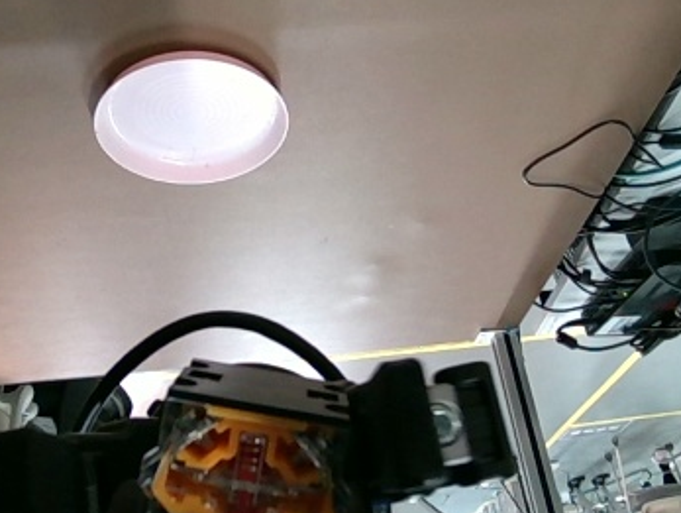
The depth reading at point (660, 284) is 1.140 m.
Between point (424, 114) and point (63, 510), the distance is 0.664 m.
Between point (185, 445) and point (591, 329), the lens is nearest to point (185, 445).
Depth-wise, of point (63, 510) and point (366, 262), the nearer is point (63, 510).
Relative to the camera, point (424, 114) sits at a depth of 0.795 m.
